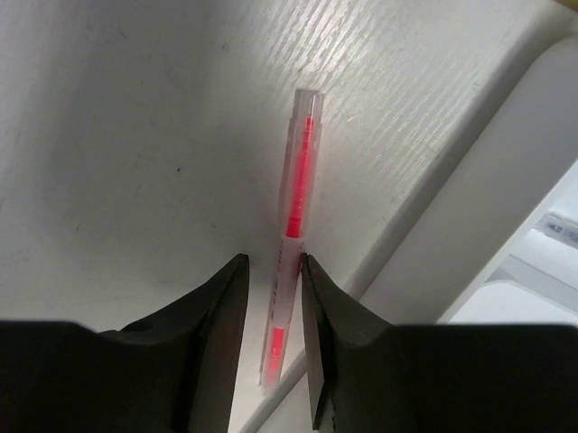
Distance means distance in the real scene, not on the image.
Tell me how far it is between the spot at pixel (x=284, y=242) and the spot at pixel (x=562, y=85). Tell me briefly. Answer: About 10.8 centimeters.
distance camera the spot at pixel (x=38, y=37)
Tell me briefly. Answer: I'd say 10.2 centimeters.
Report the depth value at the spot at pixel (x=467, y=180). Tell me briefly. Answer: I'd say 13.1 centimeters.
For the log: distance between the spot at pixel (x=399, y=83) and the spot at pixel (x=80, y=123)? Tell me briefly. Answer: Approximately 10.8 centimeters.
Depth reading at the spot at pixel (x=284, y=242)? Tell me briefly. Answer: 14.6 centimeters from the camera.
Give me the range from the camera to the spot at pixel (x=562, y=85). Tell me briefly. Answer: The depth is 11.0 centimeters.
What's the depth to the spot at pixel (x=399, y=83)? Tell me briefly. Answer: Estimated at 12.2 centimeters.
